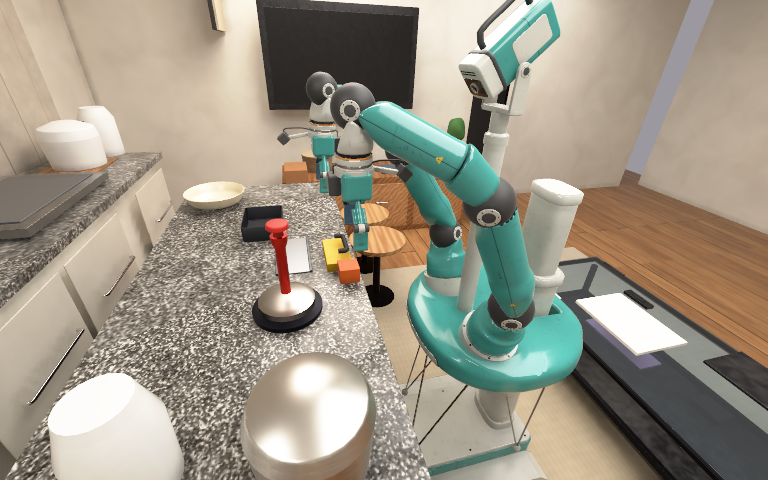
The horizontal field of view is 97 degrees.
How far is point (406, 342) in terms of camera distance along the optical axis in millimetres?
2012

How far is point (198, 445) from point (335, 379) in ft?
0.996

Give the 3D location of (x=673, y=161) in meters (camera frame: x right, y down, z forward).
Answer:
(3.658, -0.992, 4.285)

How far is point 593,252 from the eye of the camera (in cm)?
305.5

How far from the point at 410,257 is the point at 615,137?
333.6cm

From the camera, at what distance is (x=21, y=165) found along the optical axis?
180.1 centimetres

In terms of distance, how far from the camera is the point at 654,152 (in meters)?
4.499

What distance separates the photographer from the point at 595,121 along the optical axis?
13.350 feet

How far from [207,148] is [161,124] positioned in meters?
0.392

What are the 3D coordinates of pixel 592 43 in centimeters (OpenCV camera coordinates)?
(221.0, -208.3, 359.4)

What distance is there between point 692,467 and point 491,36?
1708 millimetres

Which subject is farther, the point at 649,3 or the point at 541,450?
the point at 649,3

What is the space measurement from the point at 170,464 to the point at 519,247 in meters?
0.675

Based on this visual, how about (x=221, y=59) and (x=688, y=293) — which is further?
(x=221, y=59)

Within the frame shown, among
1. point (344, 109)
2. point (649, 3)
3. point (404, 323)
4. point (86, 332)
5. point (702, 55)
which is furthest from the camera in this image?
point (702, 55)

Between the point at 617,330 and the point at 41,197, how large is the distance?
8.399 feet

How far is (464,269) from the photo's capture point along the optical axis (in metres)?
0.990

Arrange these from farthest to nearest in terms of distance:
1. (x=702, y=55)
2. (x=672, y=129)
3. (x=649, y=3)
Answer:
(x=672, y=129)
(x=702, y=55)
(x=649, y=3)

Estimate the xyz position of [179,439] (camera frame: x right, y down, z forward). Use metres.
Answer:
(-0.361, 0.352, 0.599)

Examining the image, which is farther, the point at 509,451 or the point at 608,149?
the point at 608,149

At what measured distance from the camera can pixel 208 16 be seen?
2.692 metres

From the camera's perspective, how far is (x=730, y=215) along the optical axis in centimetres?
377.1

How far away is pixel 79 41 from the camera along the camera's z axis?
2.572m
